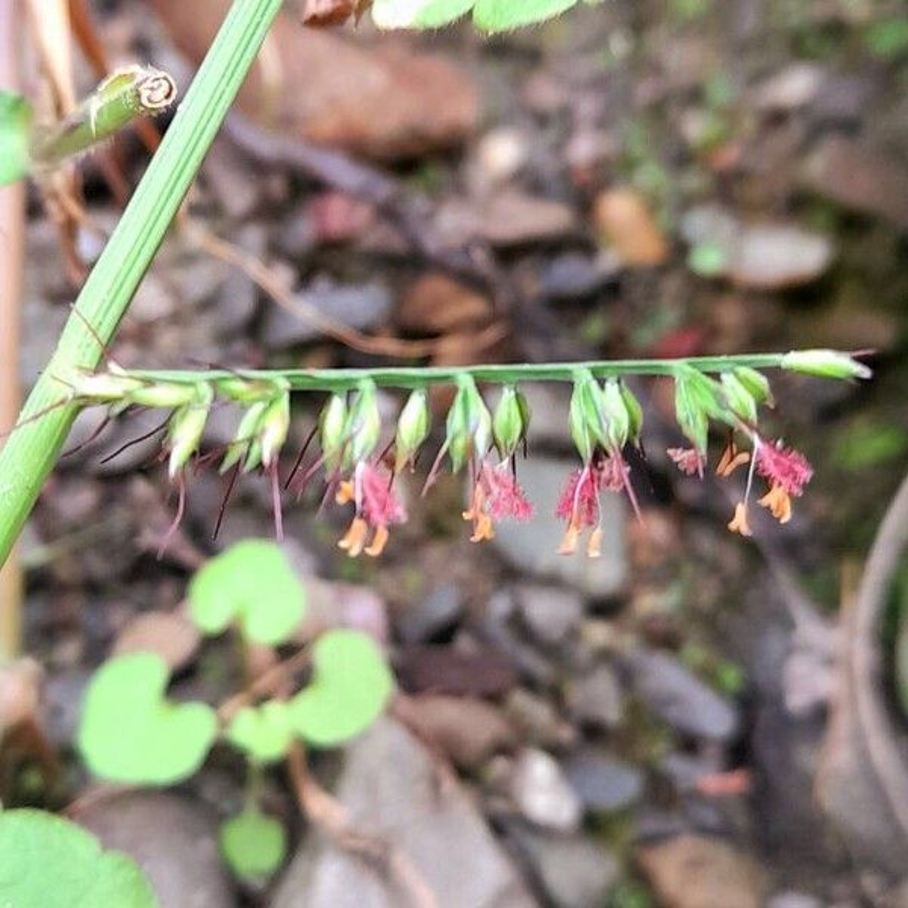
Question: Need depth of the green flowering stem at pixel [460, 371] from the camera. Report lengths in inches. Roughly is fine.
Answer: approximately 3 inches

